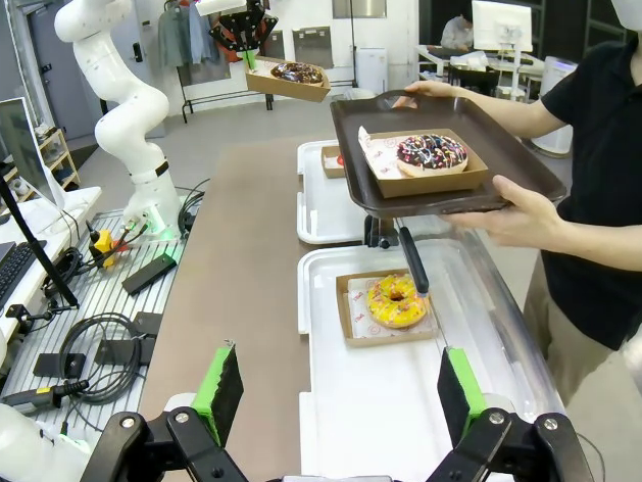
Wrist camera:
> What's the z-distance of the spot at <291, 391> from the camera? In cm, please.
47.4
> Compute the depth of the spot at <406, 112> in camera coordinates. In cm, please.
68.2
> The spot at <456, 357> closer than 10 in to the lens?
yes
